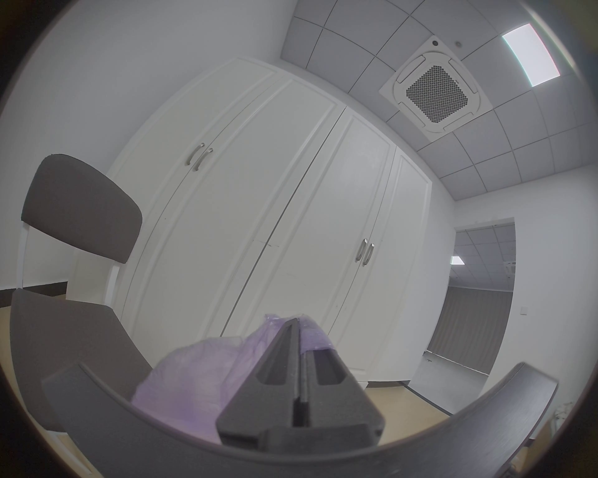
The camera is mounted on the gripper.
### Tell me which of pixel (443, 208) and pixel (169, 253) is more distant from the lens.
Pixel (443, 208)

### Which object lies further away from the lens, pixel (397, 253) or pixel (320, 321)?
Pixel (397, 253)

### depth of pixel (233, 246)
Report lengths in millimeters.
543 millimetres

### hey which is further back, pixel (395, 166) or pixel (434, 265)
Pixel (434, 265)

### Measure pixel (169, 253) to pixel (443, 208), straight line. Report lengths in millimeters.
3041 millimetres

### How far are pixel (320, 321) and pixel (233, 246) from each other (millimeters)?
443 millimetres

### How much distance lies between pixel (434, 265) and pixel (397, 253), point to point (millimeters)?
1594 millimetres

